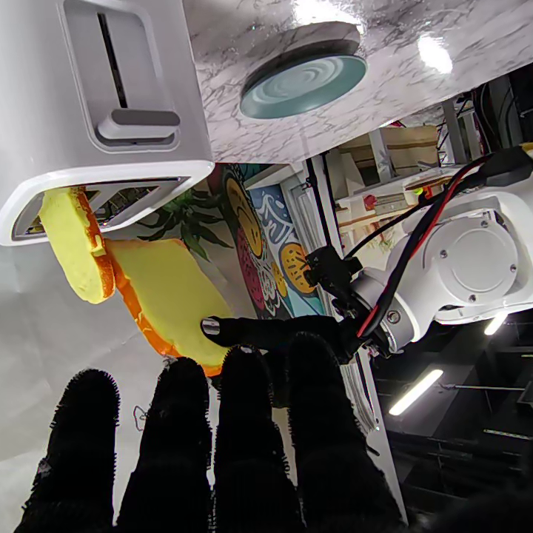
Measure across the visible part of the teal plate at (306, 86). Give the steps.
Actual size ≈ 18.0 cm
Opposite edges: (240, 108), (365, 66)
Size in the image = √((365 − 240)² + (108 − 66)²) = 132 px
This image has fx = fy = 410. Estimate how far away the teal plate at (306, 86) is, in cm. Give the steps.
Distance from the camera = focal length × actual size ÷ size in the image = 410 × 18.0 ÷ 132 = 55.9 cm
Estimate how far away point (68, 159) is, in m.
0.21
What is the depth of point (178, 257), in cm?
36.4
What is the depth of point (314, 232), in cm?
150.6
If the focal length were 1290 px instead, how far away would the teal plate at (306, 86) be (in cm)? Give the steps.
Distance from the camera = focal length × actual size ÷ size in the image = 1290 × 18.0 ÷ 132 = 175.9 cm
